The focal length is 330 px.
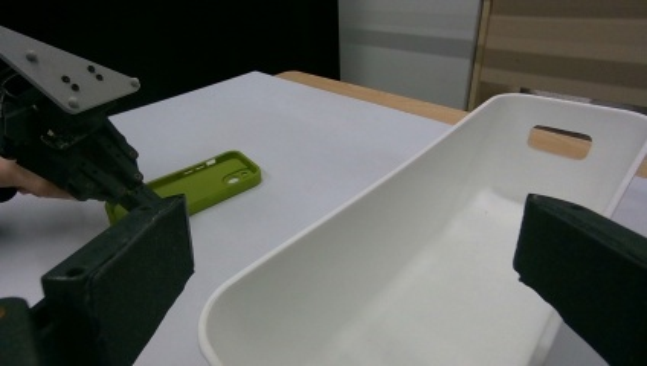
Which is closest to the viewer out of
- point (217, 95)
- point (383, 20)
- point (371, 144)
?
point (371, 144)

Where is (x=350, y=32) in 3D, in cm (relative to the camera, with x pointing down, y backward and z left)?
(-78.8, -174.0, -14.4)

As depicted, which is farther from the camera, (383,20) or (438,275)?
(383,20)

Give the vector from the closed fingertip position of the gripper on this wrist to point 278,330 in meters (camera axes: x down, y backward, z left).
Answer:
(0.065, -0.047, 0.030)

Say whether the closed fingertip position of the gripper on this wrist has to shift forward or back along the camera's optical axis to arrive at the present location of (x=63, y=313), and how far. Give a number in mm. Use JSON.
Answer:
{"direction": "back", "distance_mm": 59}

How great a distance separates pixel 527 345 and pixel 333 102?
16.79 inches

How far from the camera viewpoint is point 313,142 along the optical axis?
1.406 ft

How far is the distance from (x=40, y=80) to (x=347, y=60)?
176.7 centimetres

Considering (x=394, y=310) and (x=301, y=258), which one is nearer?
(x=301, y=258)

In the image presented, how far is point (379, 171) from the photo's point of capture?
357 millimetres

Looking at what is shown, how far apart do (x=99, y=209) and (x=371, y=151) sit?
0.992ft

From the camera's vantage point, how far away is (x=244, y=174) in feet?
1.219

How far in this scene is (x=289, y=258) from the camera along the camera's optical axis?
0.147 meters

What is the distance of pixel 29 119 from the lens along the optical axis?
0.768 feet

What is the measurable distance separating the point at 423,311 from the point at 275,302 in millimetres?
110

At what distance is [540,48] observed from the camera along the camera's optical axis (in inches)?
48.11

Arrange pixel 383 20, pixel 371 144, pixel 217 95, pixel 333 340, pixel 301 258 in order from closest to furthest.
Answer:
pixel 301 258 → pixel 333 340 → pixel 371 144 → pixel 217 95 → pixel 383 20

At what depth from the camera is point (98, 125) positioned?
27.4cm

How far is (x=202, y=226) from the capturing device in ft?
1.010

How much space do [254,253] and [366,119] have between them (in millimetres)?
277

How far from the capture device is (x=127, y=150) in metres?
0.290

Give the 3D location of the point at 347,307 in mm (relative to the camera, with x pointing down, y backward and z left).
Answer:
(76, -200, -15)

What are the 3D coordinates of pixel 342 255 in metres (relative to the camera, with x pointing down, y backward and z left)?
(0.039, -0.177, -0.011)

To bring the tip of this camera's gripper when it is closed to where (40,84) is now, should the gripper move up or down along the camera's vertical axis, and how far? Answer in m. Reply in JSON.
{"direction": "up", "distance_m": 0.068}

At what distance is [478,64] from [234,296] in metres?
1.539

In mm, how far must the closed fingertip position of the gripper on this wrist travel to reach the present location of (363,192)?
60

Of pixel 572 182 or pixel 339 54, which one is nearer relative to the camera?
pixel 572 182
